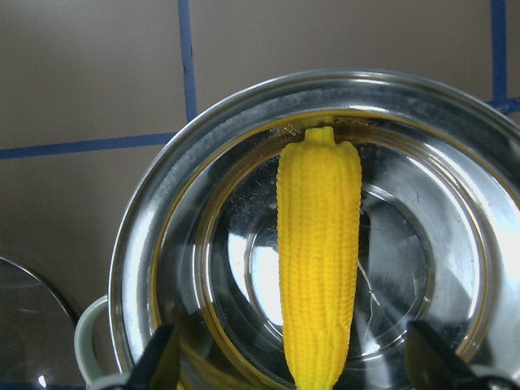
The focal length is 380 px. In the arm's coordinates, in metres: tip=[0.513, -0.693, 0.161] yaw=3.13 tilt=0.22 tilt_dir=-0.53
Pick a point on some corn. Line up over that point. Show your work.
Corn: at (318, 186)
Spot straight below the gripper: (305, 289)
Gap right in the picture ~ 0.009 m
Gap up in the picture ~ 0.063 m
Picture right, in the arm's axes = (cos(yaw), sin(yaw)) = (cos(3.13), sin(3.13)) = (-1.000, 0.012)
Picture up, in the arm's axes = (-sin(yaw), cos(yaw)) = (-0.012, -1.000)
Move = gap right * picture right + gap up * picture up = 0.009 * (-1.000, 0.012) + 0.063 * (-0.012, -1.000) = (-0.010, -0.063) m
Goal = tip + move = (0.513, -0.693) + (-0.010, -0.063) = (0.503, -0.756) m
Distance to move = sqrt((-0.010)**2 + (-0.063)**2) = 0.064 m
Already lined up (within 0.02 m)? 0.064 >= 0.02, so no
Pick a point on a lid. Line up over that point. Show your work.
Lid: at (196, 259)
Spot straight below the gripper: (305, 289)
Gap right in the picture ~ -0.078 m
Gap up in the picture ~ 0.015 m
Picture right, in the arm's axes = (cos(yaw), sin(yaw)) = (cos(3.13), sin(3.13)) = (-1.000, 0.012)
Picture up, in the arm's axes = (-sin(yaw), cos(yaw)) = (-0.012, -1.000)
Move = gap right * picture right + gap up * picture up = -0.078 * (-1.000, 0.012) + 0.015 * (-0.012, -1.000) = (0.078, -0.016) m
Goal = tip + move = (0.513, -0.693) + (0.078, -0.016) = (0.591, -0.709) m
Distance to move = sqrt(0.078**2 + (-0.016)**2) = 0.080 m
Already lined up (within 0.02 m)? 0.080 >= 0.02, so no
